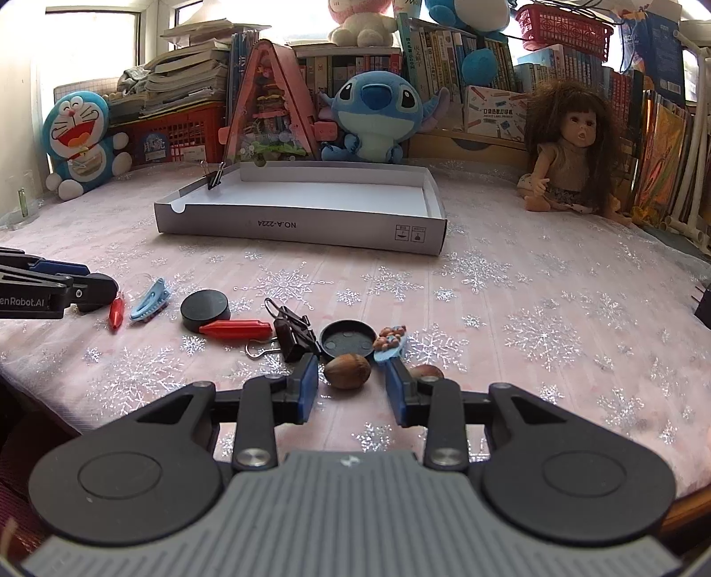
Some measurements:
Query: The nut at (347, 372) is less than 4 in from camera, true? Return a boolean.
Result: False
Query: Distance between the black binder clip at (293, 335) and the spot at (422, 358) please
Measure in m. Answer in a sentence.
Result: The distance separating the black binder clip at (293, 335) and the spot at (422, 358) is roughly 0.075 m.
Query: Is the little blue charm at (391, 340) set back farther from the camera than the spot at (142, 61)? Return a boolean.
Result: False
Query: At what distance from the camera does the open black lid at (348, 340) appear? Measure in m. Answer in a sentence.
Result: The range from the camera to the open black lid at (348, 340) is 0.194 m.
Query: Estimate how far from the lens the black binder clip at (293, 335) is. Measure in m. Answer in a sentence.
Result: The distance from the camera to the black binder clip at (293, 335) is 0.178 m.
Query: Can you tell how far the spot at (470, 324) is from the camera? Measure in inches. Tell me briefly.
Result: The spot at (470, 324) is at a depth of 8.3 in.
